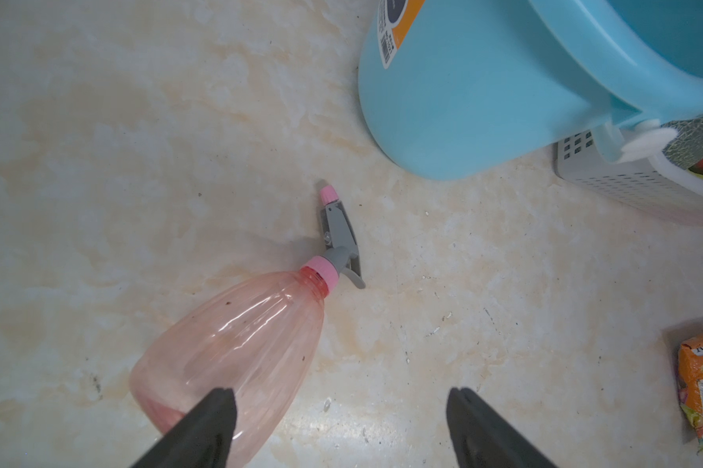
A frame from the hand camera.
1. find the forward offset of the pink translucent plastic spray bottle near column 273, row 334 from the fingertips along the tool axis
Approx. 6.5 cm.
2. how far is the blue bucket near column 488, row 75 away from the gripper tips
Approx. 16.3 cm.
3. L/R offset to the pink translucent plastic spray bottle near column 273, row 334 from the tips?
Left by 3.8 cm.
